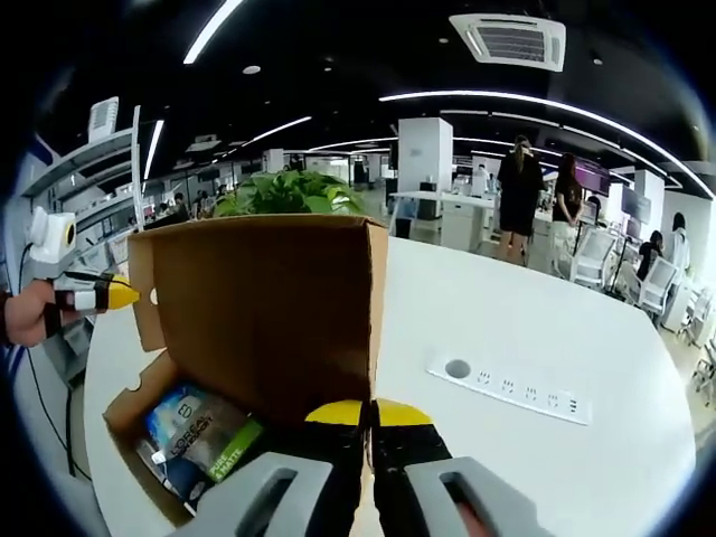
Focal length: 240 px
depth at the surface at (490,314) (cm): 46
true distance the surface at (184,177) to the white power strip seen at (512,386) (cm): 681
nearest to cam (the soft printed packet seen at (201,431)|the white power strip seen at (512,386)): soft printed packet
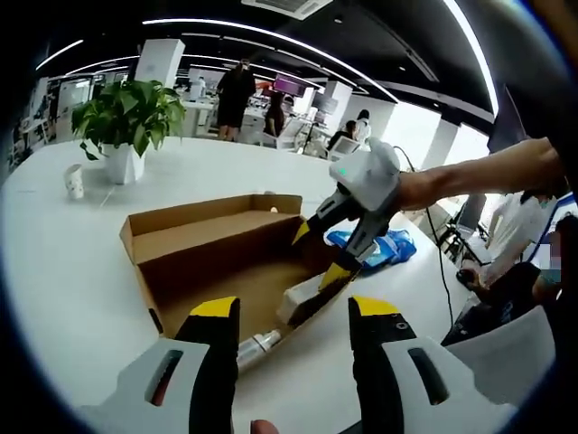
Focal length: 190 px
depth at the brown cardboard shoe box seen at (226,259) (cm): 27
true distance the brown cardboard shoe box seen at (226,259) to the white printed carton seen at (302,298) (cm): 13
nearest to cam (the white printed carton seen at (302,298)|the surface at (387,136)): white printed carton seen at (302,298)
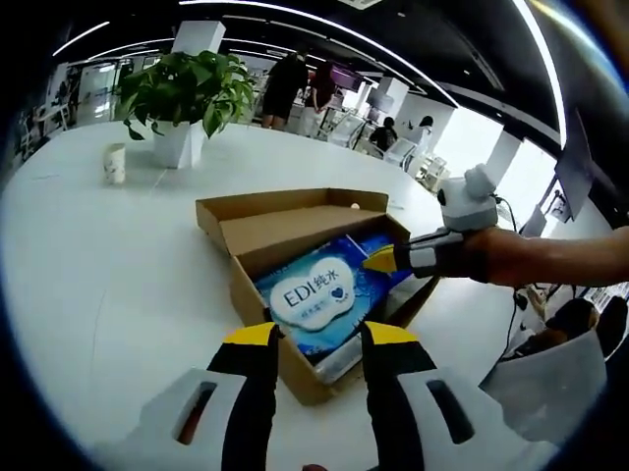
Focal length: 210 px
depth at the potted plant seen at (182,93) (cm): 27
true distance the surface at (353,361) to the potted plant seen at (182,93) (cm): 53
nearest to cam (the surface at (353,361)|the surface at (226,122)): surface at (353,361)
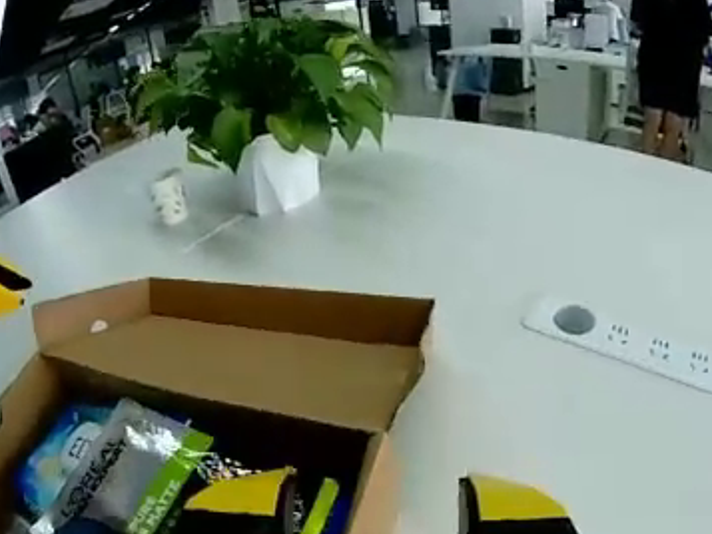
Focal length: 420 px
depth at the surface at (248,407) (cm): 20
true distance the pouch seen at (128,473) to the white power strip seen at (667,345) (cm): 42
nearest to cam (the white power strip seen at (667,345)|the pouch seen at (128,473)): pouch
